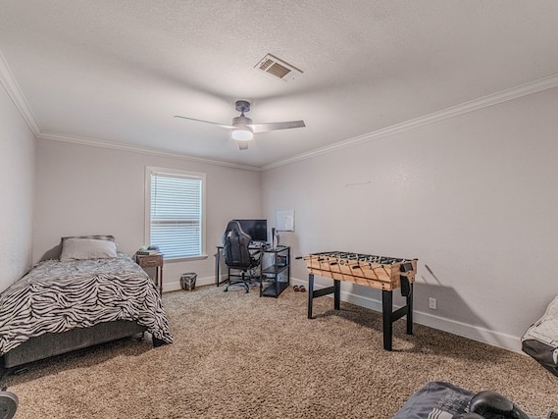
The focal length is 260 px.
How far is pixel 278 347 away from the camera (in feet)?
8.53

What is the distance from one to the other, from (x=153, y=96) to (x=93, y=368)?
252cm

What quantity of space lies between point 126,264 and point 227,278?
2.40 meters

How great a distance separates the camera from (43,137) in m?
3.84

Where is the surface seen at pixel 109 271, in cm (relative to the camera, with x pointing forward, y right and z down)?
(278, -175, 64)

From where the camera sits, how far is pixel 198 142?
13.6 feet

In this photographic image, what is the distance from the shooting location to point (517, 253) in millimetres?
2441

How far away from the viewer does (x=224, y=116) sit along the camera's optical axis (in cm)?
312

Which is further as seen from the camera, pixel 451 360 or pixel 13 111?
pixel 13 111

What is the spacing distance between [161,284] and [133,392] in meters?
2.57

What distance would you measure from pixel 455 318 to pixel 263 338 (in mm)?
2093

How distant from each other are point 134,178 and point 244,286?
2679mm

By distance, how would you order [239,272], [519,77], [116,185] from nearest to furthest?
1. [519,77]
2. [116,185]
3. [239,272]

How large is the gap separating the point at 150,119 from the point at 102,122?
26.6 inches

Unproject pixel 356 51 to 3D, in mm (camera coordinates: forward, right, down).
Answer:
(1938, 574, -1164)

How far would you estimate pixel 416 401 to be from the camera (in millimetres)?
1190

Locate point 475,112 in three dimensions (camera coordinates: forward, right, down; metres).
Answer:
(2.73, 2.07, -1.02)

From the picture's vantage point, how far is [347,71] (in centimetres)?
219

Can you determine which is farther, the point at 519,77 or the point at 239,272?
the point at 239,272

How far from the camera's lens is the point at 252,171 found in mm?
5942

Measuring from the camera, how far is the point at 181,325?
10.5 feet

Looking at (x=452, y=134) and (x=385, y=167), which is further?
(x=385, y=167)

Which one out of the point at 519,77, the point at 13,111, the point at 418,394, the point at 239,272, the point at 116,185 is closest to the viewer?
the point at 418,394
